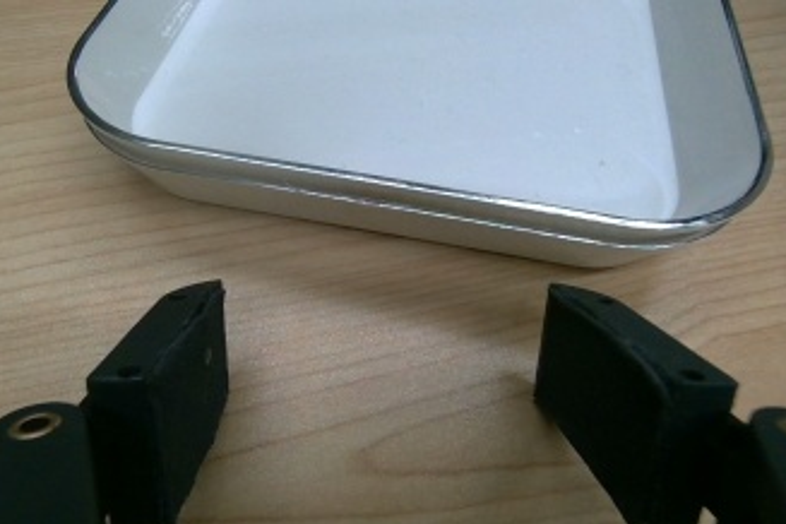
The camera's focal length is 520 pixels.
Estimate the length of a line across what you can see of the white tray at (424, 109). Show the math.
Real size: about 14.4 cm
Opposite edges: (94, 133), (765, 133)
Size in the image = 765 - 94 = 671 px
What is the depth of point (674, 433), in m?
0.064
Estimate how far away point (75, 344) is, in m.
0.117
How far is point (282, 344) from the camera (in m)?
0.119
